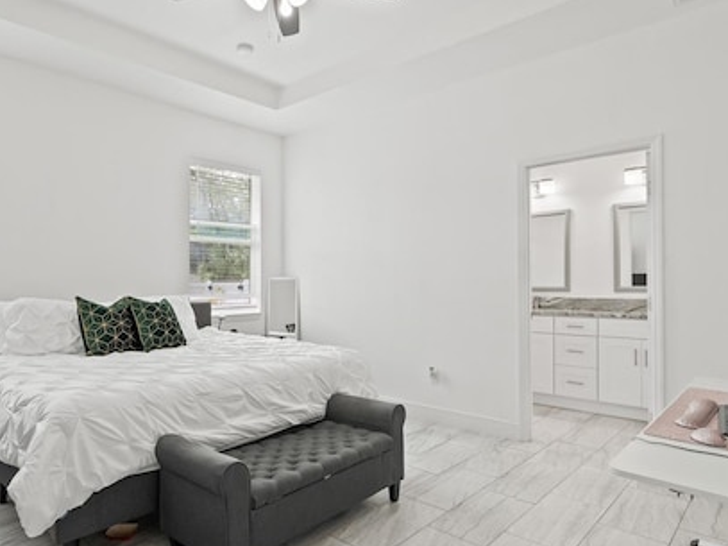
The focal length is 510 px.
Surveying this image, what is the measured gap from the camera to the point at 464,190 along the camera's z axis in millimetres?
4281

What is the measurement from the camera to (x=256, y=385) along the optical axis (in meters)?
2.67

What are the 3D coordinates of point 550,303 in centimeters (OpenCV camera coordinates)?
(194, 33, 544)

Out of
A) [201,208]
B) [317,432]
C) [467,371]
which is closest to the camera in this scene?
[317,432]

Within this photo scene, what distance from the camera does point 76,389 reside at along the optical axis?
2.19m

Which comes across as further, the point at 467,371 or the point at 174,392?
the point at 467,371

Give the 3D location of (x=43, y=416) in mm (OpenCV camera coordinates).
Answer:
(-1331, 595, 2014)

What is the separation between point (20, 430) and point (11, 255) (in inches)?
80.8

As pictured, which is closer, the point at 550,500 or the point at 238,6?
the point at 550,500

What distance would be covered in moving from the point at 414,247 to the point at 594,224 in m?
2.05

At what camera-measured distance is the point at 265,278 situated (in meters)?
5.57

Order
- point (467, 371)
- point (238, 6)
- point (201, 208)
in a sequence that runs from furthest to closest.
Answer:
point (201, 208) → point (467, 371) → point (238, 6)

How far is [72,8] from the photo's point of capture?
3.38 m

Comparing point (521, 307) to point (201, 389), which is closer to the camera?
point (201, 389)

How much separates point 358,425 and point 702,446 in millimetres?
1775

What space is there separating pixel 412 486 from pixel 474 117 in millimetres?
2875

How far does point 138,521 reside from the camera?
2.50 meters

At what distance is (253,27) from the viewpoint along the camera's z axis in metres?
3.69

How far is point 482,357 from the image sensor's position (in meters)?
4.15

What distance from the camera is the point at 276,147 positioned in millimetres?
5705

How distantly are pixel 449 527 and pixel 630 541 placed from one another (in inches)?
33.0

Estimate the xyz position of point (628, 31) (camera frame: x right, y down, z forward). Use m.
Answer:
(1.74, -1.59, 3.51)

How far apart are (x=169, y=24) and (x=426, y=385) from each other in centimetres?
350
